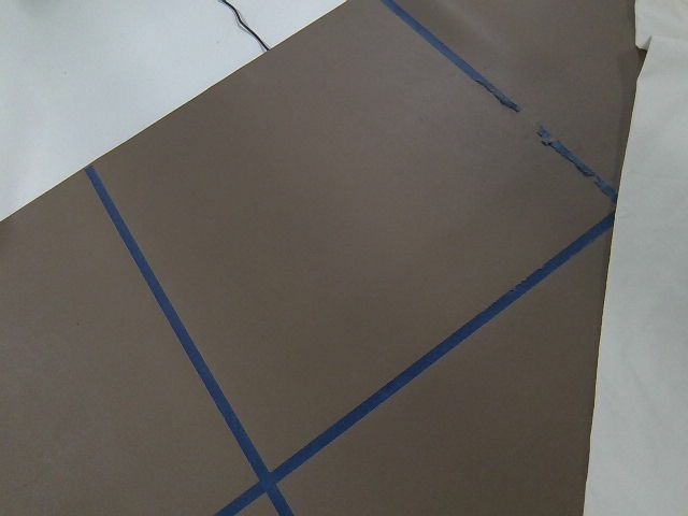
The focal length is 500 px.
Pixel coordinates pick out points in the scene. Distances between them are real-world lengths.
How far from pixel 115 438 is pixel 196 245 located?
192 mm

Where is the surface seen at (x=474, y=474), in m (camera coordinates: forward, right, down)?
(0.394, 0.103, 0.169)

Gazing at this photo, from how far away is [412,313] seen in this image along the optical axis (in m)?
0.451

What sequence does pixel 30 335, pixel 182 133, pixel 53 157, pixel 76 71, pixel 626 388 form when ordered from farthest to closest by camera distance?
1. pixel 76 71
2. pixel 53 157
3. pixel 182 133
4. pixel 30 335
5. pixel 626 388

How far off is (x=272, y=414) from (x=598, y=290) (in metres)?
0.303

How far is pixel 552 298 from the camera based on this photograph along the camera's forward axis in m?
0.438

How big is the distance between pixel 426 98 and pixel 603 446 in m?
0.371

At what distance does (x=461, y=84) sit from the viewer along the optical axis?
539mm

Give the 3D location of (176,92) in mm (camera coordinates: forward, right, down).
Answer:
(730, -245, -245)

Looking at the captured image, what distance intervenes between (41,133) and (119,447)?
523 mm

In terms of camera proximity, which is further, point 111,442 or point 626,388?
point 111,442

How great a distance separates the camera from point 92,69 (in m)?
0.772

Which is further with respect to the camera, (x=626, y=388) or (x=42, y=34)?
(x=42, y=34)

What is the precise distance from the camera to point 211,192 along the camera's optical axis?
53.1 cm

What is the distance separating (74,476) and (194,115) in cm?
38.7

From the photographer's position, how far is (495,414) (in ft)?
1.341

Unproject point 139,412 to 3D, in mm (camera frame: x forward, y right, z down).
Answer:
(450, -185, 136)

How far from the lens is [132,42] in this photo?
2.570 feet

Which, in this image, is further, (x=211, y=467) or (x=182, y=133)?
(x=182, y=133)

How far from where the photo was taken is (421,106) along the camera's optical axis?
0.535m

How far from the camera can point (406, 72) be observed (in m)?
0.555

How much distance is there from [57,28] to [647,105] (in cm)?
87.2

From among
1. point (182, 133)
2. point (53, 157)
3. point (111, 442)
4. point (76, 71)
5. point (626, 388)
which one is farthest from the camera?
point (76, 71)
